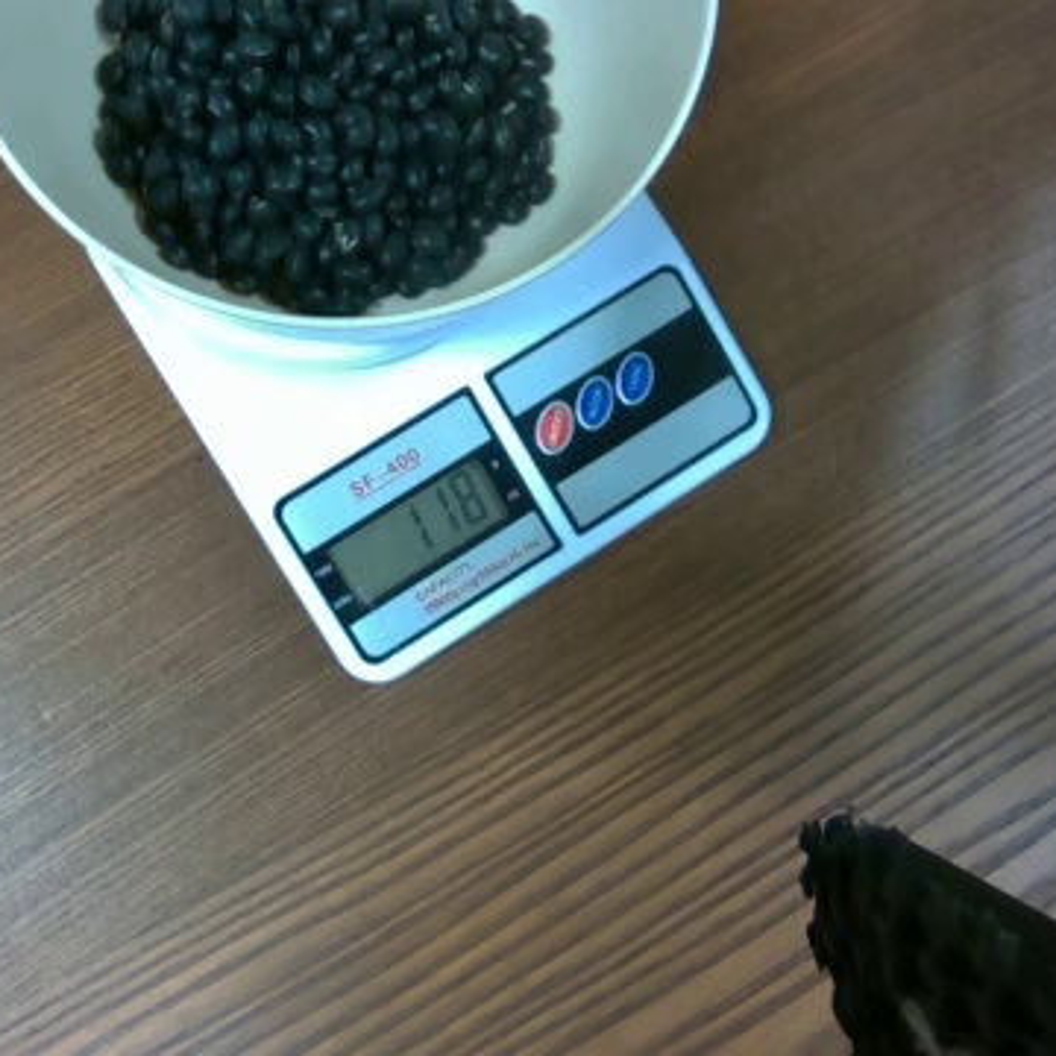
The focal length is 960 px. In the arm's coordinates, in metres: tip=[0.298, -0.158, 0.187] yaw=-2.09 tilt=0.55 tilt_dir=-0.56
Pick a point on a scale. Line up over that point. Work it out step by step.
Scale: at (438, 470)
Going straight down, the gripper lands at: (370, 702)
Error right in the picture ≈ 0.019 m
Error up in the picture ≈ 0.069 m
Picture right, in the arm's axes = (cos(yaw), sin(yaw)) = (cos(-2.09), sin(-2.09)) = (-0.496, -0.868)
Picture up, in the arm's axes = (-sin(yaw), cos(yaw)) = (0.868, -0.496)
Move = error right × picture right + error up × picture up = 0.019 × (-0.496, -0.868) + 0.069 × (0.868, -0.496) = (0.050, -0.051) m
New position = tip + move = (0.298, -0.158) + (0.050, -0.051) = (0.348, -0.209) m
Distance to move = √(0.050² + (-0.051)²) = 0.071 m
Lined up before moving (within 0.02 m)? 0.071 ≥ 0.02, so no
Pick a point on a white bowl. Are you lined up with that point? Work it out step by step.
White bowl: at (629, 45)
Going straight down, the gripper lands at: (370, 702)
Error right in the picture ≈ 0.063 m
Error up in the picture ≈ 0.168 m
Picture right, in the arm's axes = (cos(yaw), sin(yaw)) = (cos(-2.09), sin(-2.09)) = (-0.496, -0.868)
Picture up, in the arm's axes = (-sin(yaw), cos(yaw)) = (0.868, -0.496)
Move = error right × picture right + error up × picture up = 0.063 × (-0.496, -0.868) + 0.168 × (0.868, -0.496) = (0.115, -0.138) m
New position = tip + move = (0.298, -0.158) + (0.115, -0.138) = (0.413, -0.296) m
Distance to move = √(0.115² + (-0.138)²) = 0.180 m
Lined up (within 0.02 m)? 0.180 ≥ 0.02, so no
